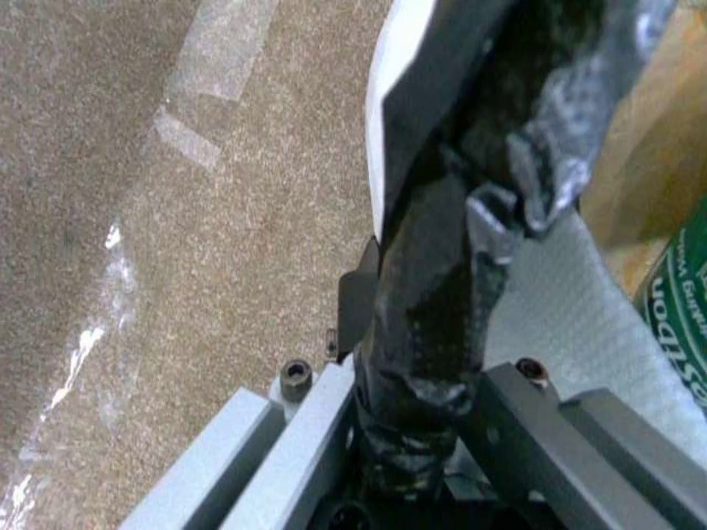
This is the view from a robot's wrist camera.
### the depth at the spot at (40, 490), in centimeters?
24.9 cm

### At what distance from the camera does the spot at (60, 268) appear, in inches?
9.8 in

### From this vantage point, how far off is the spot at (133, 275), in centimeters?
26.3 cm

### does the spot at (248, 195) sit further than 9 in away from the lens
yes

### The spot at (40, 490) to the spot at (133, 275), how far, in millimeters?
127 mm

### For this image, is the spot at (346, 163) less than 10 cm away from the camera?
no

